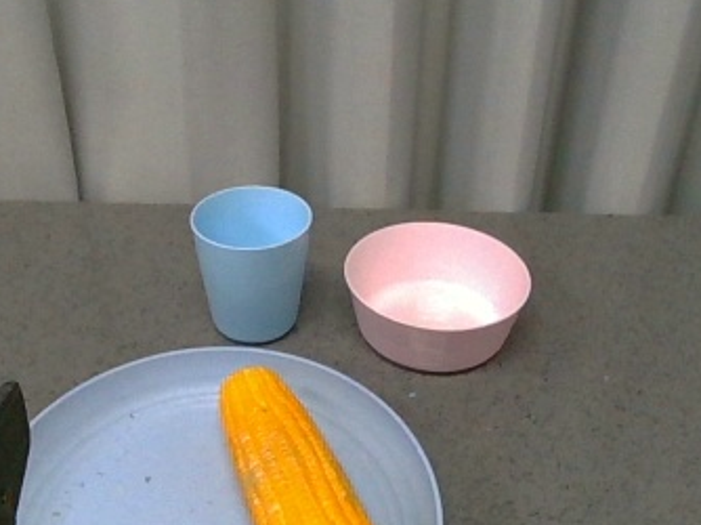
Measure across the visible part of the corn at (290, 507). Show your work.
Real size ≈ 4.7 cm
Endpoints: (254, 522), (350, 484)
Size in the image = √((350 − 254)² + (522 − 484)²) = 103 px
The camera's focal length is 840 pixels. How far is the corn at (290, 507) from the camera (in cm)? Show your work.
Depth = focal length × real size / size in the image = 840 × 4.7 / 103 = 38.3 cm
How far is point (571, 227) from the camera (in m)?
0.684
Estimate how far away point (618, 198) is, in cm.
70.1
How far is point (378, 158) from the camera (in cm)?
68.6
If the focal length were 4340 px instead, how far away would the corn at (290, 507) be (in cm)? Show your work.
Depth = focal length × real size / size in the image = 4340 × 4.7 / 103 = 198.0 cm
